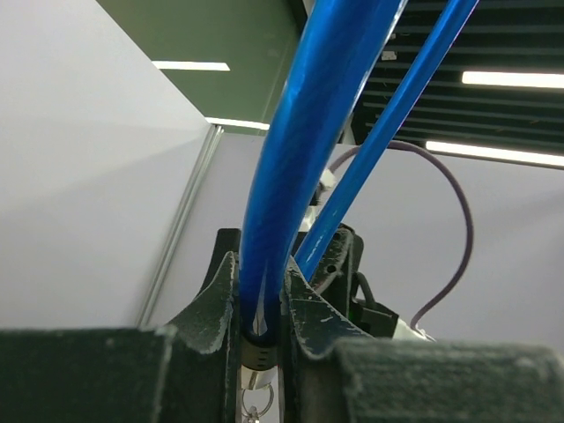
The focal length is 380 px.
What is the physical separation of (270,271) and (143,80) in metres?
0.974

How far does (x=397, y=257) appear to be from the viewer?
943mm

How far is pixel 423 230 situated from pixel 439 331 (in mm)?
236

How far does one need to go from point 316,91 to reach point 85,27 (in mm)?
889

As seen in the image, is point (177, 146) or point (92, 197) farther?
point (177, 146)

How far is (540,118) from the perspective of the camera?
253.1cm

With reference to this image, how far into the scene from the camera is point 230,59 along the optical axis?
261.3 centimetres

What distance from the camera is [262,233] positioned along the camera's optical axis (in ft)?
0.292

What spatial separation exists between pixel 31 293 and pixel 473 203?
3.330ft

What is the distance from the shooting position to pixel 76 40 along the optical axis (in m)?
0.754

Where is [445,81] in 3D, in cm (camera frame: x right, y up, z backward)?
(101.1, 80.9, -241.1)

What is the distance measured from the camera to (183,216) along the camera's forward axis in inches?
45.30

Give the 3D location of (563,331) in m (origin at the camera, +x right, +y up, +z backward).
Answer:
(0.565, -0.242, -0.790)

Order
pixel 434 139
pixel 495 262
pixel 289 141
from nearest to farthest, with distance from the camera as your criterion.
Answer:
1. pixel 289 141
2. pixel 495 262
3. pixel 434 139

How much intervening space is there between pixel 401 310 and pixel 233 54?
223.6cm

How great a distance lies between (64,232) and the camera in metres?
0.819

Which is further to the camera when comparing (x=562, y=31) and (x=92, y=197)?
(x=562, y=31)

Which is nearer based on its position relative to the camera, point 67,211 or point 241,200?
point 67,211

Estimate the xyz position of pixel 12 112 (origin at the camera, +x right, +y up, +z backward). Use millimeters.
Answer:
(-498, 183, -670)

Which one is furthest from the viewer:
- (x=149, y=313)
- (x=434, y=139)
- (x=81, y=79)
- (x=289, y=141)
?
(x=434, y=139)

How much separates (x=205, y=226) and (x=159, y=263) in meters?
0.181

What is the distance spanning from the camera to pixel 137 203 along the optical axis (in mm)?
998

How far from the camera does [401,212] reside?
0.974 m
